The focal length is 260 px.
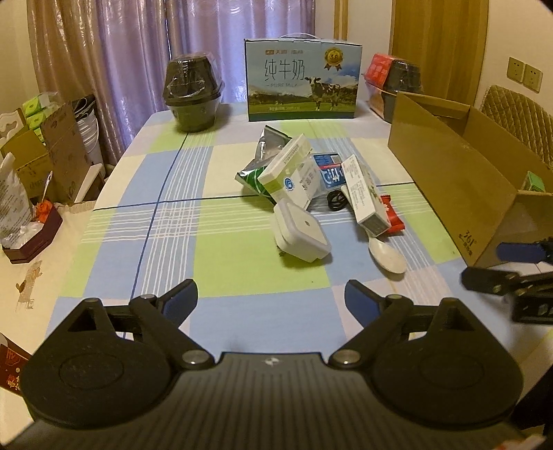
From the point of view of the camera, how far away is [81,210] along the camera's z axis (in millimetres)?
783

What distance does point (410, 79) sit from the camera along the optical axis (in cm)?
50.0

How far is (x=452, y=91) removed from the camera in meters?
0.739

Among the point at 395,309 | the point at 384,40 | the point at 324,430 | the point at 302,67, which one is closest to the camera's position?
the point at 324,430

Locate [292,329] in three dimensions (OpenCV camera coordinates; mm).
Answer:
(19, 102, 228)

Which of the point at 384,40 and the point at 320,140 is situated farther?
the point at 384,40

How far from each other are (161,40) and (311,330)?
4.946 feet

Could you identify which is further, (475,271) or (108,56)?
(108,56)

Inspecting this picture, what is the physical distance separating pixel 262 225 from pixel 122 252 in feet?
0.629

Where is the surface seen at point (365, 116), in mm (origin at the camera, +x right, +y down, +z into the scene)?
(252, -280, 628)

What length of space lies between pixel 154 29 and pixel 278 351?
1.562m

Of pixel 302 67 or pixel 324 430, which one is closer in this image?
pixel 324 430

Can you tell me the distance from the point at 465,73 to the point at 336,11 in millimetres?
605

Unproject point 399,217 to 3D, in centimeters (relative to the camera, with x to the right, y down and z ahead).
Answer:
(18.5, -0.5, 34.3)

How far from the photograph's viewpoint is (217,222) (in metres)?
0.339

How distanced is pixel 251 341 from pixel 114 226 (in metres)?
0.265

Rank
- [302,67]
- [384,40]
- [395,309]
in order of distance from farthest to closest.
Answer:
[384,40] > [302,67] > [395,309]

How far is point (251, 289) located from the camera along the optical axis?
0.862 ft

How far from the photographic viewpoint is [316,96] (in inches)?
22.03

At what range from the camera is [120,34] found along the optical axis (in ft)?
3.213

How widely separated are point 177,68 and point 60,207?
806mm

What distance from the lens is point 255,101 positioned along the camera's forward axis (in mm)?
553

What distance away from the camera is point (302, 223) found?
0.273m
